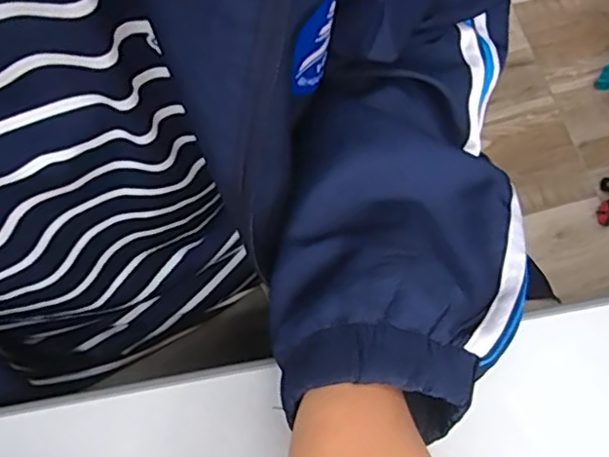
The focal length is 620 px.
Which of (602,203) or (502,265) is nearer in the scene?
(502,265)

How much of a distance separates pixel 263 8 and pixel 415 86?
0.564 feet

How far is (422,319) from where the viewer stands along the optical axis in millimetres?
241

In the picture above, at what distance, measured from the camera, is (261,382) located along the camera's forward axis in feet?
0.946

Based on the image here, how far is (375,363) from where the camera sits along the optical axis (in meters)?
0.222

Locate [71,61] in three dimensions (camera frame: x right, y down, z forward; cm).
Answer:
(-7.5, -5.3, 21.2)

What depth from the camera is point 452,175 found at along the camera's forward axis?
0.293 metres

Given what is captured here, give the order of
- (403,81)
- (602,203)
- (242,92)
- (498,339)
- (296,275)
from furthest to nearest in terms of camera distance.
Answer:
1. (602,203)
2. (403,81)
3. (296,275)
4. (498,339)
5. (242,92)

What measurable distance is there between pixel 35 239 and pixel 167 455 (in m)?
0.110

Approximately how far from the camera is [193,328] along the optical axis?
436mm

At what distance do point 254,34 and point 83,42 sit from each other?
0.060m

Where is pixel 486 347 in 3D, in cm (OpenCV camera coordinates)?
(7.4, 4.8, 24.3)

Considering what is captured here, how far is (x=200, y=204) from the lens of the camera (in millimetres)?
307

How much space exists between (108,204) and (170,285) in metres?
0.095

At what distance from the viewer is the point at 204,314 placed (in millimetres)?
421

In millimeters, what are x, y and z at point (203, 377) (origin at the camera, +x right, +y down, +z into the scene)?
(-47, 71, 293)

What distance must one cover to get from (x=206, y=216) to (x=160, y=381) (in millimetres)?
87

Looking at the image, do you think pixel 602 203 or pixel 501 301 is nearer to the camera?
pixel 501 301

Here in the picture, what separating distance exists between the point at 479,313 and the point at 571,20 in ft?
3.365

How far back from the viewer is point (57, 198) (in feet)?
0.846

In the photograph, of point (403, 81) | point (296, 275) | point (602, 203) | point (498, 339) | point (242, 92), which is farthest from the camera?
point (602, 203)

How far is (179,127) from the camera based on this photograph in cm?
25.8

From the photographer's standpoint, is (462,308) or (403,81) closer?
(462,308)
